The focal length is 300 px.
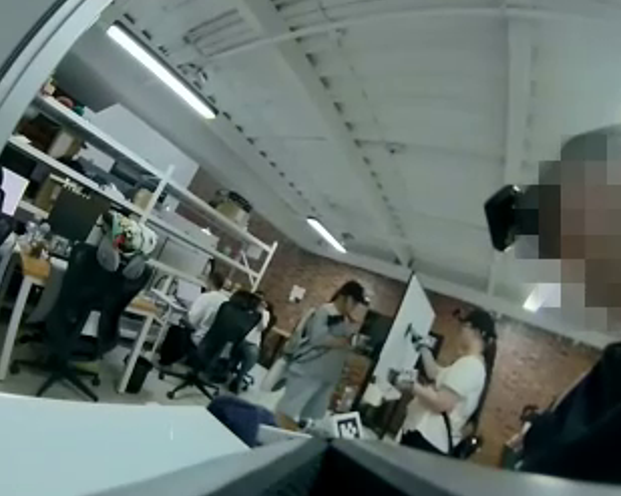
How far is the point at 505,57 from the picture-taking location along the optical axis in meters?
1.362

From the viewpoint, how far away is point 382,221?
3732 mm

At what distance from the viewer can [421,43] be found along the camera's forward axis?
5.106 ft

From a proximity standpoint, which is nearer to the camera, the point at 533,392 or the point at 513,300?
the point at 533,392

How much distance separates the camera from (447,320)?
4.263 metres

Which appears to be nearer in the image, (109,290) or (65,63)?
(109,290)

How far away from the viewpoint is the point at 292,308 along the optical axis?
5009mm

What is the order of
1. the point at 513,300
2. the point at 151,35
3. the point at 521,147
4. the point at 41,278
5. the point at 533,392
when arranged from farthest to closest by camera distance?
the point at 513,300, the point at 533,392, the point at 151,35, the point at 521,147, the point at 41,278

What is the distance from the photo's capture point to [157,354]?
2.653 metres

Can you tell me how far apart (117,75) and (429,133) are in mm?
2891

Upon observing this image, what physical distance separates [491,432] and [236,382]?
3.515 m

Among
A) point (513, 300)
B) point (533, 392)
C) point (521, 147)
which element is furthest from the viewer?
point (513, 300)

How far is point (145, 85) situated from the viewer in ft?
9.011

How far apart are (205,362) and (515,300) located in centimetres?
434.5

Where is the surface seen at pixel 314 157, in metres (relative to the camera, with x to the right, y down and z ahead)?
(0.045, -1.012, 3.361)

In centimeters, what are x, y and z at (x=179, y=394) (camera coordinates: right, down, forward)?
(-115.9, 126.9, 233.7)

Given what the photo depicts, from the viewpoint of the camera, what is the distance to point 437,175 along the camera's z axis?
265.6 centimetres

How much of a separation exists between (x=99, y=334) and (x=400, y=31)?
241.2cm

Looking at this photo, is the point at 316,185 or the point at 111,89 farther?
the point at 316,185

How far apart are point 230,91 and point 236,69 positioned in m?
0.357

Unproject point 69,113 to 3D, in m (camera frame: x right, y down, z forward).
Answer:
(-1.868, -1.118, 1.957)

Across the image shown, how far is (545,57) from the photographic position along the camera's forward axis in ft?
3.977

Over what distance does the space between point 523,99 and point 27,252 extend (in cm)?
291.7
